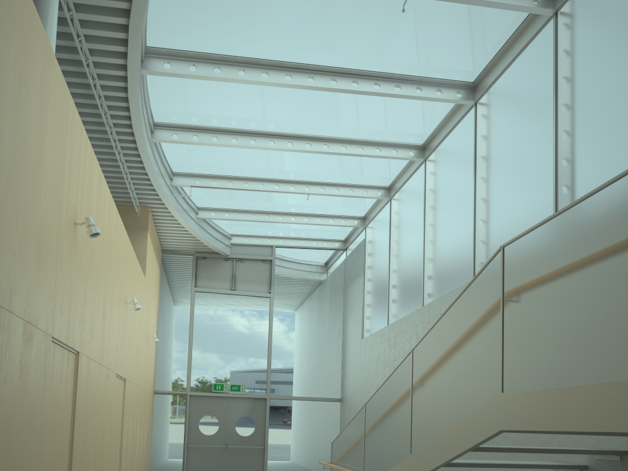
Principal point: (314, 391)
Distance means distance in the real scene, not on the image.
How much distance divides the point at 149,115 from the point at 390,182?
4808mm

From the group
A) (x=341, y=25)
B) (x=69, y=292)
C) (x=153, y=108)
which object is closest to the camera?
(x=69, y=292)

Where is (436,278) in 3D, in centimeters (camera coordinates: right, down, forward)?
(195, -180, 828)

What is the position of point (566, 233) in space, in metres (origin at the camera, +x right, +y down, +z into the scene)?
(1.41, -0.88, 2.91)

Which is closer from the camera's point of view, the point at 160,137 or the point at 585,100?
the point at 585,100

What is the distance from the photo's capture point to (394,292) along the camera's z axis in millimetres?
10186

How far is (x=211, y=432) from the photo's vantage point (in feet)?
42.6

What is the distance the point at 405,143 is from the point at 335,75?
229 cm

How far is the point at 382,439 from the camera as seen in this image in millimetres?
5727

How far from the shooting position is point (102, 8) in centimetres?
510

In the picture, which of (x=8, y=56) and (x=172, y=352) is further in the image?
(x=172, y=352)

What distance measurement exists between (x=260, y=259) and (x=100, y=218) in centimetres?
796

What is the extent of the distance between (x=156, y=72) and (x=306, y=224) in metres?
5.90

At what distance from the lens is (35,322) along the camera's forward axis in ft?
12.4

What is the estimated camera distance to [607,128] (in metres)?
4.80

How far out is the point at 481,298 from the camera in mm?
3792

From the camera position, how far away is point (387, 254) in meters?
10.6

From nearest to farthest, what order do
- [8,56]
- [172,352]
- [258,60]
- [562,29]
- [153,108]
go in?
[8,56]
[562,29]
[258,60]
[153,108]
[172,352]

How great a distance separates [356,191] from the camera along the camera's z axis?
1047cm

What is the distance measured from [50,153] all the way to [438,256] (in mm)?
5877

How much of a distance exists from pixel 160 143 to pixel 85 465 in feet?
18.8

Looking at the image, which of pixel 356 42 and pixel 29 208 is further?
pixel 356 42

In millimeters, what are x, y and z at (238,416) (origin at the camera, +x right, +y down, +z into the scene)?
(-1911, 637, 13144)
